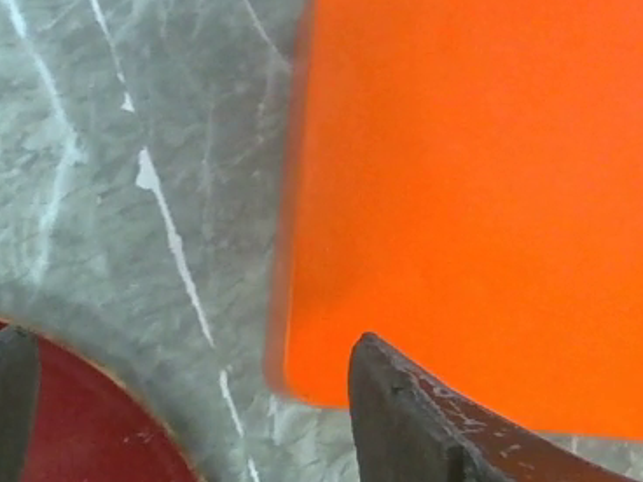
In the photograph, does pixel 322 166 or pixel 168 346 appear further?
pixel 168 346

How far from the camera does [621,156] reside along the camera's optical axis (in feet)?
1.09

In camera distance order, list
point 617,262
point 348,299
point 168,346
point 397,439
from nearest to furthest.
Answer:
point 397,439, point 348,299, point 617,262, point 168,346

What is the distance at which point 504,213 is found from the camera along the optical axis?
0.32 meters

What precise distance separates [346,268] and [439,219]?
0.04m

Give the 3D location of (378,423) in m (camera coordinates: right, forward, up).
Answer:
(0.009, 0.122, -0.029)

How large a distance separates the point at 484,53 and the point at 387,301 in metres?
0.11

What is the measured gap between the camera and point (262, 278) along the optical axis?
0.36m

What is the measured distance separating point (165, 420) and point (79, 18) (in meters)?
0.20

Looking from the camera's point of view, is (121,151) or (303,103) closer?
(303,103)

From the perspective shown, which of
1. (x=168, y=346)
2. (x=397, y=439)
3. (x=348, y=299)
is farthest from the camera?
(x=168, y=346)

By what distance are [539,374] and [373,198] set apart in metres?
0.09

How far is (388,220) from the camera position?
306 mm

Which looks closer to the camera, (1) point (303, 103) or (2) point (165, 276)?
(1) point (303, 103)

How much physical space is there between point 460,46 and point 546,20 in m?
0.04

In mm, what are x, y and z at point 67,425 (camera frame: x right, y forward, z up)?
(-114, 324, -82)

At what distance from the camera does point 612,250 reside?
0.32 metres

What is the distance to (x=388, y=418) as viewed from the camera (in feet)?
0.38

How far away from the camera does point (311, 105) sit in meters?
0.31

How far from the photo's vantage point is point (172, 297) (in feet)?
1.15

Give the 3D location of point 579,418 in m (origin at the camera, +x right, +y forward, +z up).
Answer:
(0.098, 0.305, -0.069)

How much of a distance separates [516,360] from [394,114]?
4.29 inches

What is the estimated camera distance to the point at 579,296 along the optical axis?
316 mm
